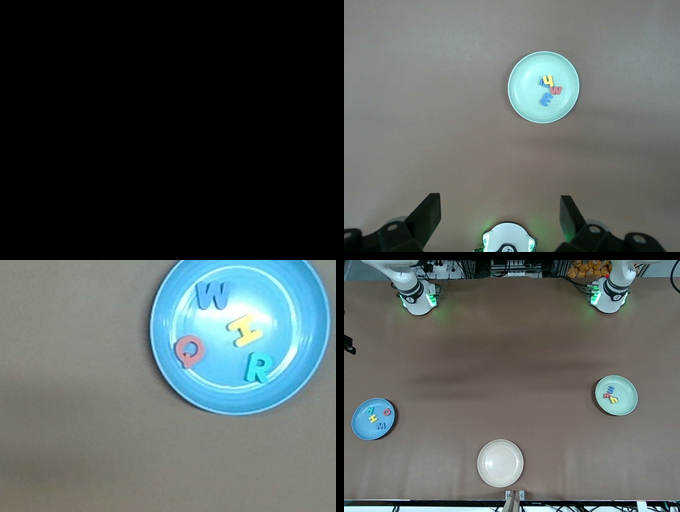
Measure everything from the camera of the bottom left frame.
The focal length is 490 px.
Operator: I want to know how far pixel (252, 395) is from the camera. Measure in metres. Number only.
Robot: 0.582
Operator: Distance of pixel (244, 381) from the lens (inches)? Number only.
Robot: 23.0
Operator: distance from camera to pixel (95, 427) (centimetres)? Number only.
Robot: 57.9
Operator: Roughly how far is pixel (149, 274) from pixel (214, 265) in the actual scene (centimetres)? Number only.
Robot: 7.3
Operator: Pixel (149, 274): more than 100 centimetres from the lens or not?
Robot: no
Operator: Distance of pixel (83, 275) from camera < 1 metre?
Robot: yes
